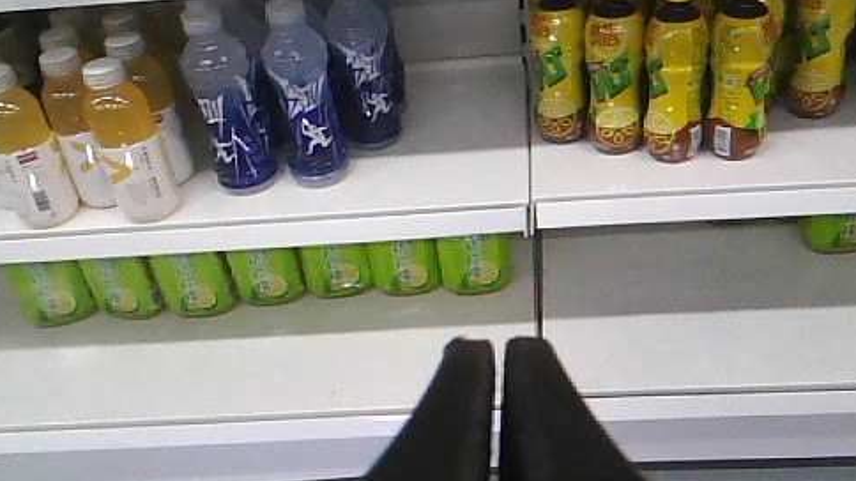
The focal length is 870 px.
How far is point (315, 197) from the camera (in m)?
0.93
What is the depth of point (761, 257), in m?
1.25
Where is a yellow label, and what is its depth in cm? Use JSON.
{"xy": [741, 45], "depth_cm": 92.1}
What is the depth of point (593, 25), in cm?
96.6
